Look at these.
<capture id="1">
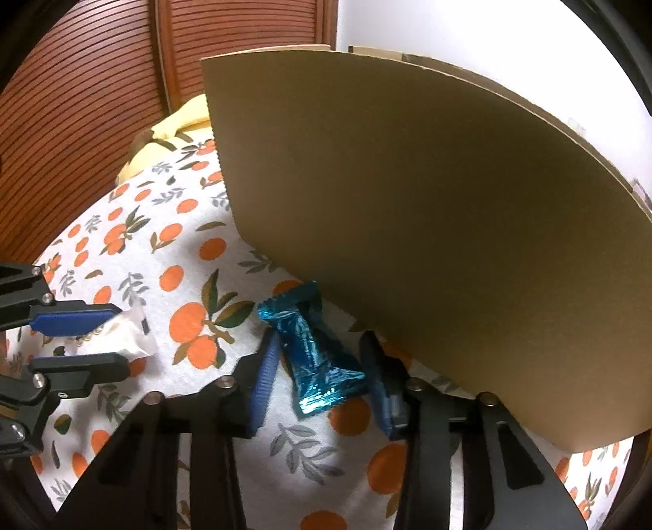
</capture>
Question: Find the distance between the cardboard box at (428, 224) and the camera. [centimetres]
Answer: 6.5

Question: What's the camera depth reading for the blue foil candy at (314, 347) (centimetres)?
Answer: 10.6

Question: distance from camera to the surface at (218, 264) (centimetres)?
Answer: 15.8

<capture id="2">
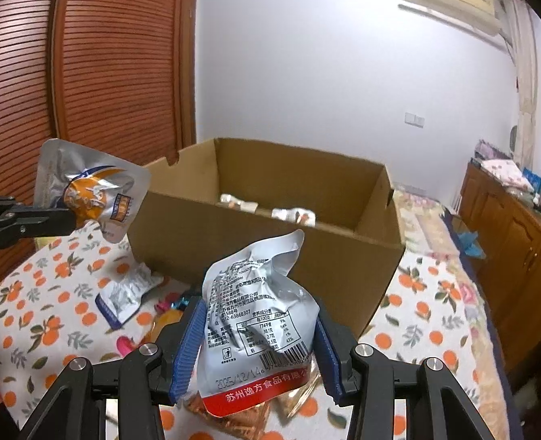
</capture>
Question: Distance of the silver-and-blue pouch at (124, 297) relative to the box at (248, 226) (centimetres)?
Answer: 17.1

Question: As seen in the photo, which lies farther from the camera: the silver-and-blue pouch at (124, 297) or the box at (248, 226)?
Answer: silver-and-blue pouch

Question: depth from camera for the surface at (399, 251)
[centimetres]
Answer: 16.5

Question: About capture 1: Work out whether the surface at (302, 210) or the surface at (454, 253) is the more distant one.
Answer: surface at (302, 210)

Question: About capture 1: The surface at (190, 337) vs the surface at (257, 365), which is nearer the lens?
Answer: surface at (257, 365)

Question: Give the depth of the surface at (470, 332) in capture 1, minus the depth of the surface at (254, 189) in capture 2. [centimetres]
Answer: -37.3

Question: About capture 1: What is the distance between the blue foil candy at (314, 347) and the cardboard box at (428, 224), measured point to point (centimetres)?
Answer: 7.0

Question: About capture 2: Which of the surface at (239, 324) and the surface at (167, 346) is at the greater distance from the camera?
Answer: surface at (239, 324)

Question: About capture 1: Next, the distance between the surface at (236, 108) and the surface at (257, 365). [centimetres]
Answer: 10.1

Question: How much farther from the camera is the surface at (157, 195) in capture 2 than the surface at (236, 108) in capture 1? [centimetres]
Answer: 14.3

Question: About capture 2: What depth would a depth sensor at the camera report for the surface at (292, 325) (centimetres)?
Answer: 9.3

